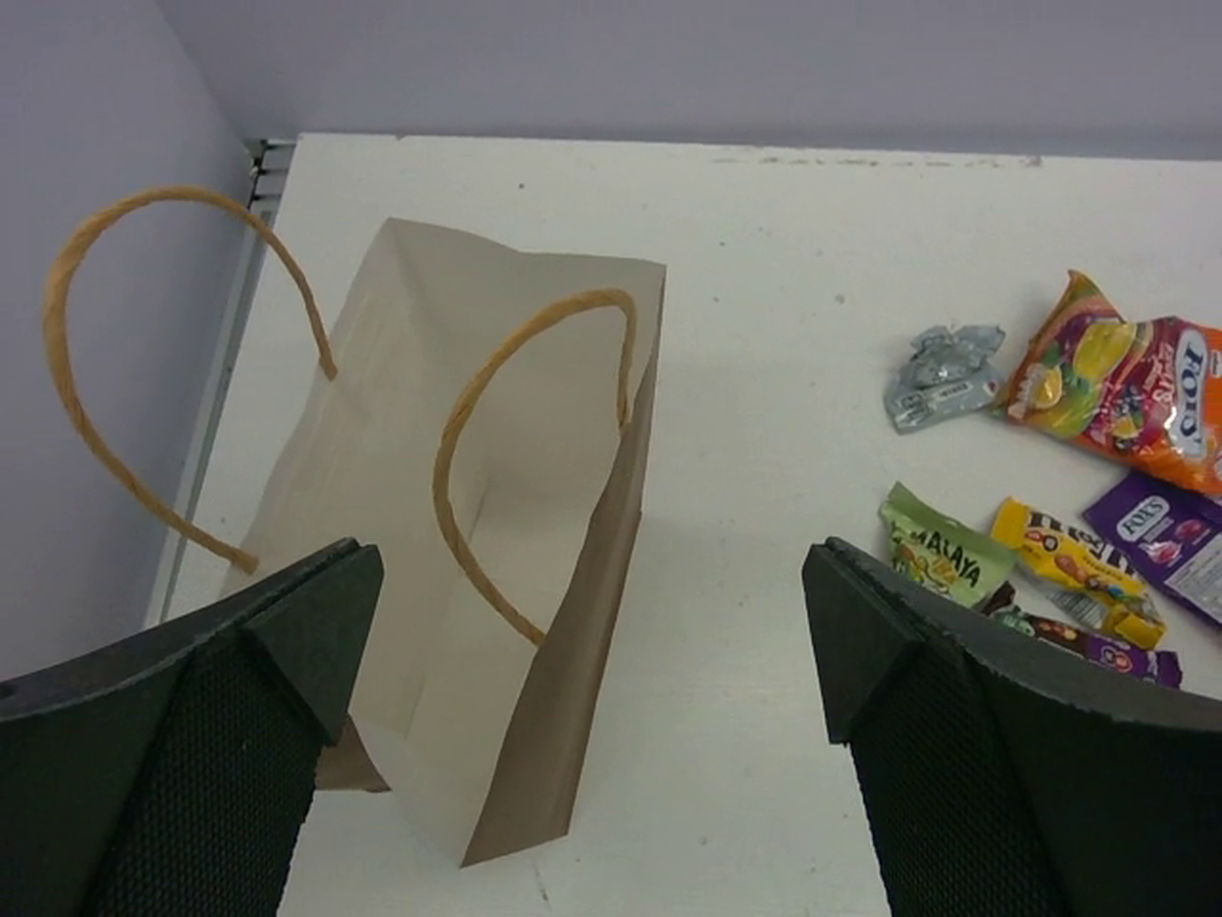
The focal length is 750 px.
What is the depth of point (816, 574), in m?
0.138
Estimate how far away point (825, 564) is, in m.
0.133
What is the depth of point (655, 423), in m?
0.544
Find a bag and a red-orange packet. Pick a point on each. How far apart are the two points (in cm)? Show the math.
Bag: pixel (524, 507), depth: about 51.8 cm
Red-orange packet: pixel (1131, 390), depth: about 50.7 cm
Difference across the image: about 42.6 cm
Depth difference = 51.8 - 50.7 = 1.1 cm
Total distance = sqrt(difference across the image^2 + depth difference^2) = sqrt(42.6^2 + 1.1^2) = 42.6 cm
